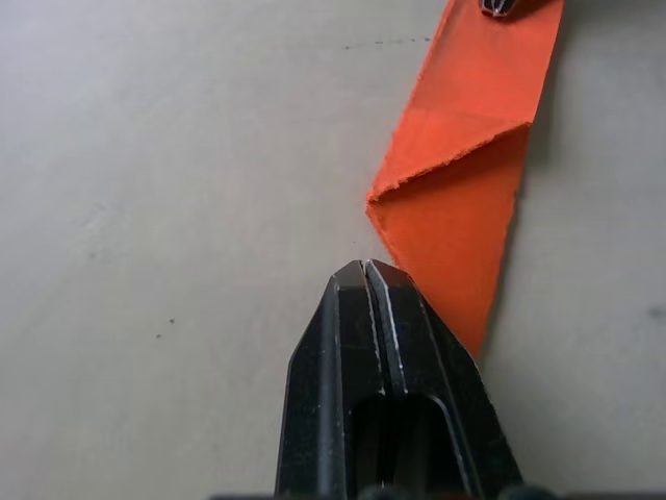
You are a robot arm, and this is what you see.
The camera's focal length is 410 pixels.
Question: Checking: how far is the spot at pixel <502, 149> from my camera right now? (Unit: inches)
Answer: 4.7 inches

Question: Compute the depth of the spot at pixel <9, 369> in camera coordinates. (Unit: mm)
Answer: 106 millimeters

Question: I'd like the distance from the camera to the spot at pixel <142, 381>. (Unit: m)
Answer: 0.101 meters

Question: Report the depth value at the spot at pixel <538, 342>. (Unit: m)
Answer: 0.099 meters

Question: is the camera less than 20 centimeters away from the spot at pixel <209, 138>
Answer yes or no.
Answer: yes

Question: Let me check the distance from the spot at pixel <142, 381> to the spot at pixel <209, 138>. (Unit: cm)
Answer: 7.7 centimeters

